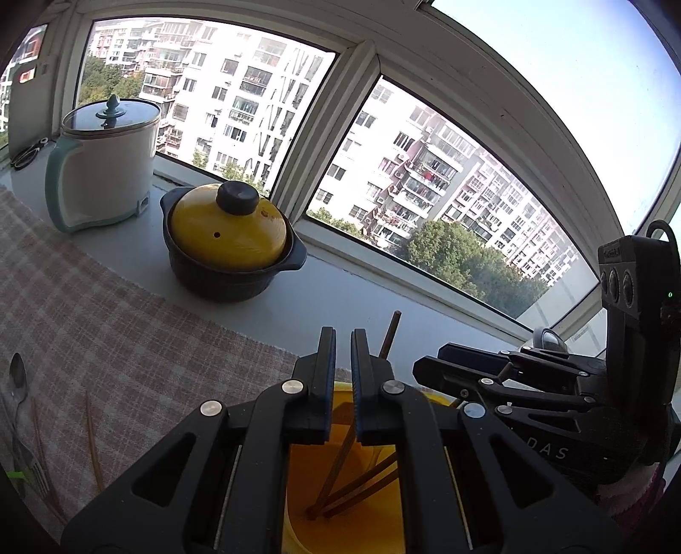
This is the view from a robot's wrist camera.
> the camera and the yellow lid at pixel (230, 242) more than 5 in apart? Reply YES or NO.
YES
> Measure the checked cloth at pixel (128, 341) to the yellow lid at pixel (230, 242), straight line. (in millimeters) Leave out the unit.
160
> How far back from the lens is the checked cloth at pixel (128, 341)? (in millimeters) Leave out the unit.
200
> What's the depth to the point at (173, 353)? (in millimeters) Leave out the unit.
224
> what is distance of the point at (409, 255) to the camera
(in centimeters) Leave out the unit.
52.0
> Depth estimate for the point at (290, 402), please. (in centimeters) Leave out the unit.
7.2
